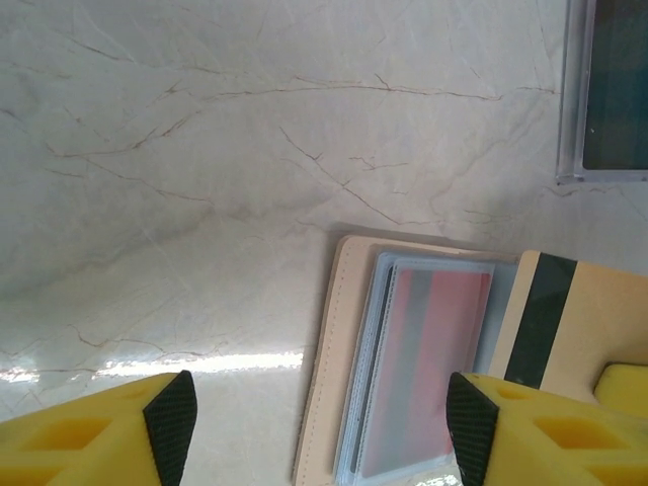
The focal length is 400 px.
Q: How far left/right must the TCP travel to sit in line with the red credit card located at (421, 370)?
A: It comes to 4.4 cm right.
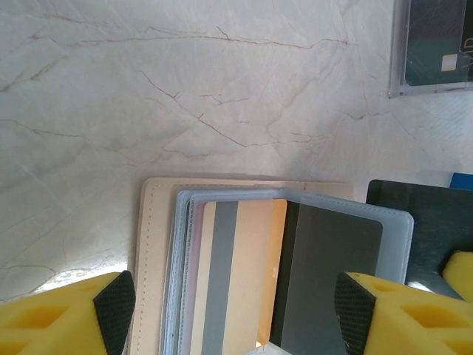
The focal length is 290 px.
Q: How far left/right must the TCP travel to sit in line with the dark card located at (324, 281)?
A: It comes to 4.7 cm right.
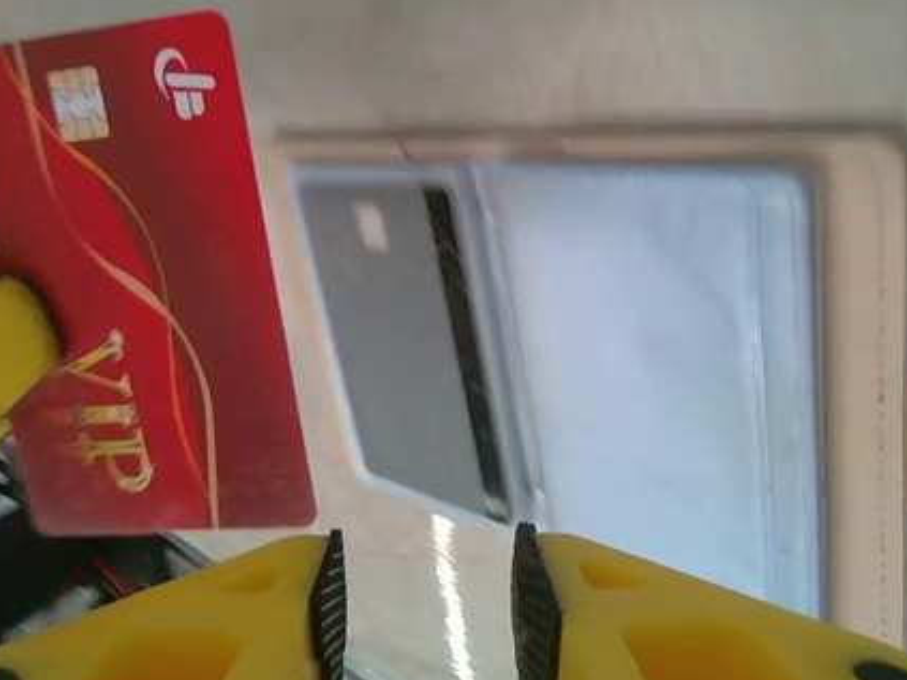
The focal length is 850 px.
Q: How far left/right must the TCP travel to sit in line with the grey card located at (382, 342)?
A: It comes to 1.0 cm left.
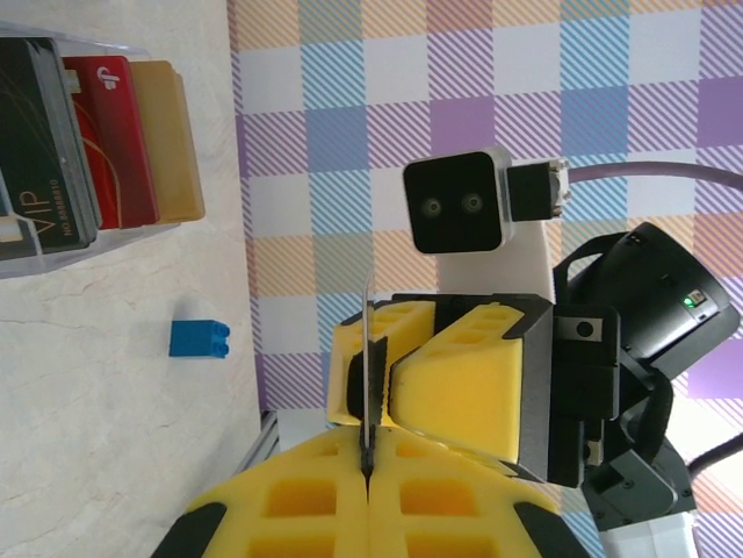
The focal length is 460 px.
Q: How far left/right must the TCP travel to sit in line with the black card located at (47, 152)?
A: It comes to 13.7 cm left.
